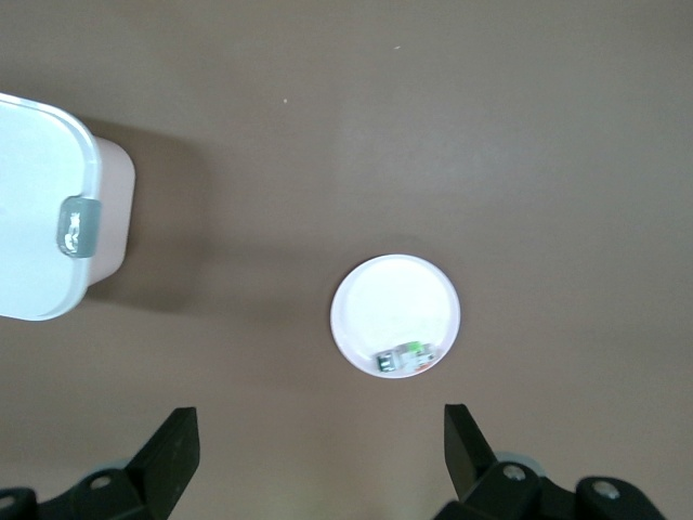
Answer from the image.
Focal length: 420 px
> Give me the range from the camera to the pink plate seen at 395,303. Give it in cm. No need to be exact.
62 centimeters.
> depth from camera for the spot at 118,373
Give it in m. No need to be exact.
0.64 meters.
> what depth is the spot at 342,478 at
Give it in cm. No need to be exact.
66 centimeters.
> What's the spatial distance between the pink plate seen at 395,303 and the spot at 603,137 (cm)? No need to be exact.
37 centimeters.
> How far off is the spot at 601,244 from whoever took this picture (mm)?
603 millimeters.
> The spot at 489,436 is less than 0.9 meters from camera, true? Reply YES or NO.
YES.
